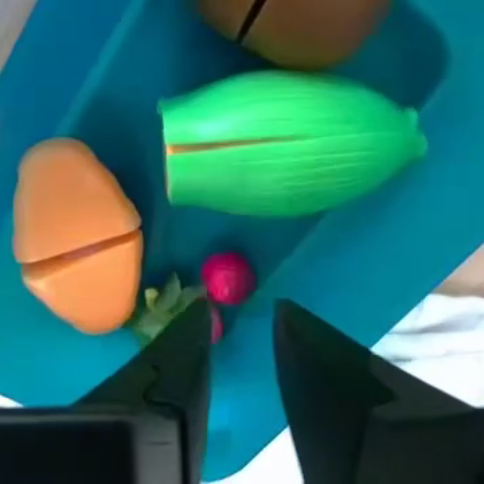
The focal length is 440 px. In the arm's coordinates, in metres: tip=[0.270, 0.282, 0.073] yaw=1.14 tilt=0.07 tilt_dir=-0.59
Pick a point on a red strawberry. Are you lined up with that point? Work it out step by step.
Red strawberry: pixel (227, 274)
Where the gripper would land: (236, 211)
Error right in the image ≈ -0.003 m
Error up in the image ≈ -0.024 m
Image right, in the arm's axes = (cos(yaw), sin(yaw)) = (cos(1.14), sin(1.14)) = (0.418, 0.909)
Image up, in the arm's axes = (-sin(yaw), cos(yaw)) = (-0.909, 0.418)
Move = error right · image right + error up · image up = -0.003 · (0.418, 0.909) + (-0.024) · (-0.909, 0.418) = (0.021, -0.013) m
Target = tip + move = (0.270, 0.282) + (0.021, -0.013) = (0.291, 0.269) m
Length of the move = √(0.021² + (-0.013)²) = 0.025 m
Lined up (within 0.02 m)? 0.025 ≥ 0.02, so no
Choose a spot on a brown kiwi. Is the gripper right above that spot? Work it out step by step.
Brown kiwi: pixel (288, 27)
Where the gripper would land: (236, 211)
Error right in the image ≈ 0.012 m
Error up in the image ≈ 0.068 m
Image right, in the arm's axes = (cos(yaw), sin(yaw)) = (cos(1.14), sin(1.14)) = (0.418, 0.909)
Image up, in the arm's axes = (-sin(yaw), cos(yaw)) = (-0.909, 0.418)
Move = error right · image right + error up · image up = 0.012 · (0.418, 0.909) + 0.068 · (-0.909, 0.418) = (-0.057, 0.039) m
Target = tip + move = (0.270, 0.282) + (-0.057, 0.039) = (0.213, 0.321) m
Length of the move = √((-0.057)² + 0.039²) = 0.069 m
Lined up (within 0.02 m)? 0.069 ≥ 0.02, so no
